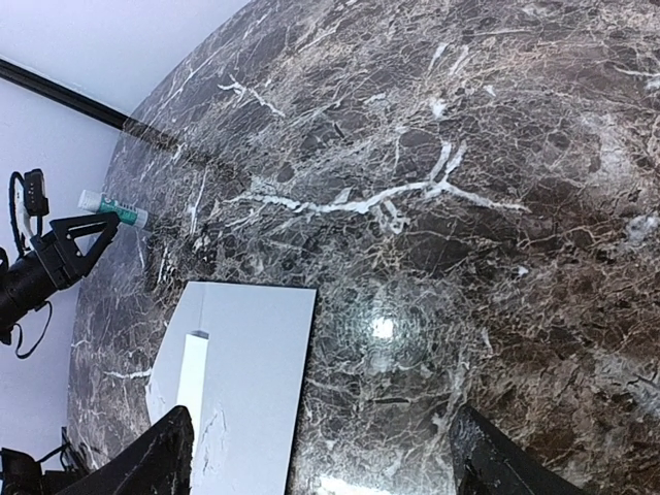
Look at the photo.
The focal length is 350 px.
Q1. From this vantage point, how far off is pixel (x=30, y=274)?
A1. 29.1 cm

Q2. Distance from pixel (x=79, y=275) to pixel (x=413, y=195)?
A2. 33.2 cm

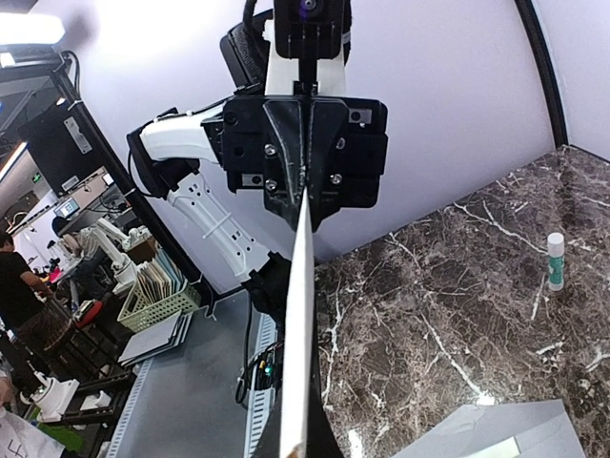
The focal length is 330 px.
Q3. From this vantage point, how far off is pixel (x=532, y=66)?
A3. 56.8 cm

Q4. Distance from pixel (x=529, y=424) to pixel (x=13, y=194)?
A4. 505.5 cm

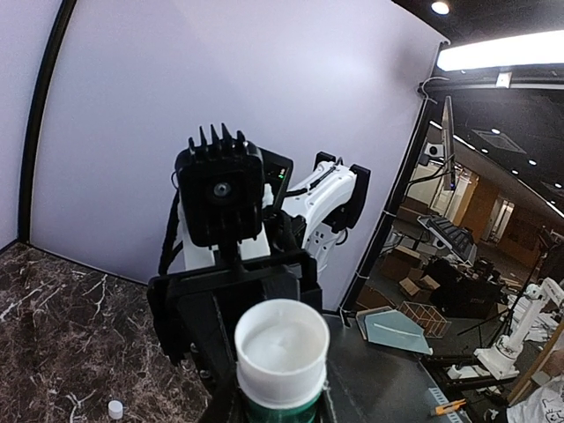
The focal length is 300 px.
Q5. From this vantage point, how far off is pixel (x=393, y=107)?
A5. 73.7 cm

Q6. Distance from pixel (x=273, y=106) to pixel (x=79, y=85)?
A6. 50.8 cm

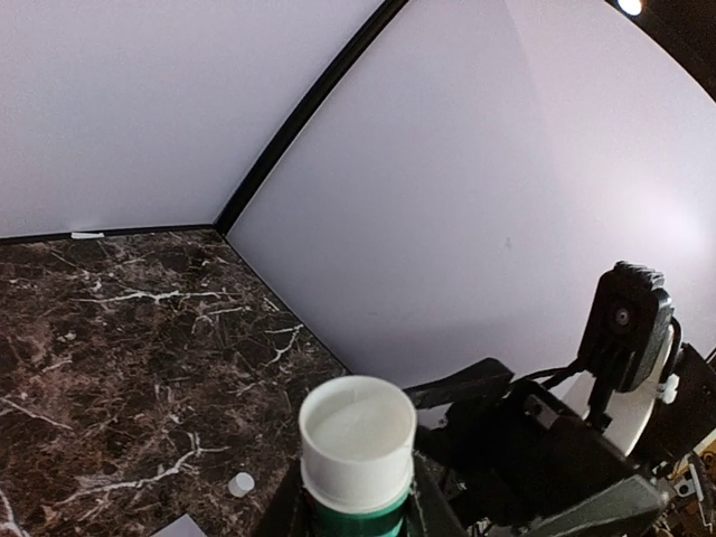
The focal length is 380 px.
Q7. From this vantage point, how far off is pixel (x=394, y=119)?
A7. 73.6 cm

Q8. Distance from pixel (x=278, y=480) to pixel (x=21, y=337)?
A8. 35.9 cm

